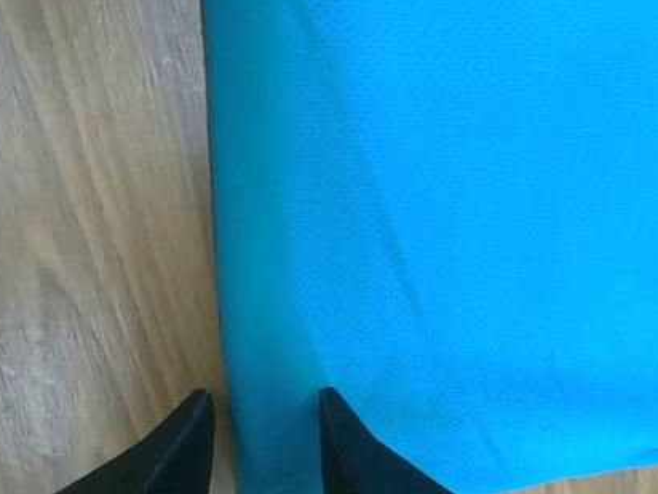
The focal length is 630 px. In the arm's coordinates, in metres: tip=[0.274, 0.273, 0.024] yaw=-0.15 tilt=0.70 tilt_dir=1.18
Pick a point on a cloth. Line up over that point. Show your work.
Cloth: at (503, 152)
Where the gripper would land: (261, 397)
Offset right in the picture: about 0.059 m
Offset up in the picture: about 0.057 m
Picture right, in the arm's axes = (cos(yaw), sin(yaw)) = (cos(-0.15), sin(-0.15)) = (0.989, -0.149)
Picture up, in the arm's axes = (-sin(yaw), cos(yaw)) = (0.149, 0.989)
Move = offset right * picture right + offset up * picture up = 0.059 * (0.989, -0.149) + 0.057 * (0.149, 0.989) = (0.067, 0.048) m
Target = tip + move = (0.274, 0.273) + (0.067, 0.048) = (0.341, 0.321) m
Length of the move = sqrt(0.067^2 + 0.048^2) = 0.082 m
Lined up before moving (within 0.02 m)? 0.082 >= 0.02, so no
